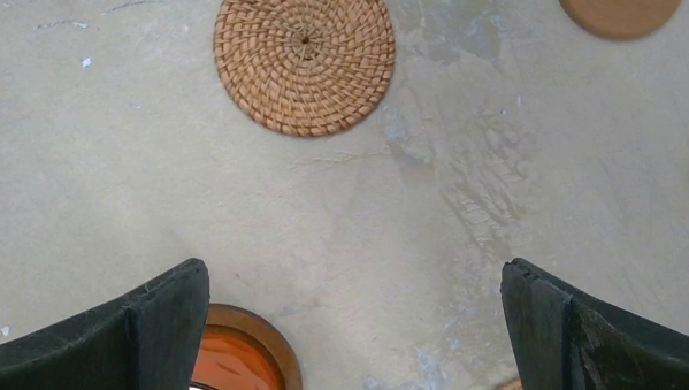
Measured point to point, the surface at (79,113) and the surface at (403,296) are 222 millimeters apart.
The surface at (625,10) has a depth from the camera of 313 millimeters.
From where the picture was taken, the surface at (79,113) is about 298 millimeters away.
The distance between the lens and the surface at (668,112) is 321 millimeters.
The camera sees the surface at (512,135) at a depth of 315 millimeters.
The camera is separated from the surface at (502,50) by 314 millimeters.
